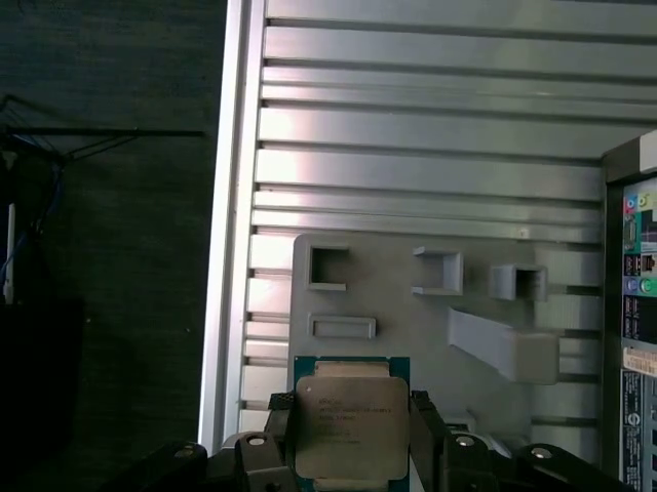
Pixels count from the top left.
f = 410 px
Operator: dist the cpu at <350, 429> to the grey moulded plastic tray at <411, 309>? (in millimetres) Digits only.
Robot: 223
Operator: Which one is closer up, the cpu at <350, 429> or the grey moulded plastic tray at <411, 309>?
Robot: cpu
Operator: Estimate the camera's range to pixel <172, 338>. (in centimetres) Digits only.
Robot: 120
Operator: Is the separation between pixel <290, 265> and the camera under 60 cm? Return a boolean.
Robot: true
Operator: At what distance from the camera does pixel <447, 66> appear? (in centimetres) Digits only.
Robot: 38
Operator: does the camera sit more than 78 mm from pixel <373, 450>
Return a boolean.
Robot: true
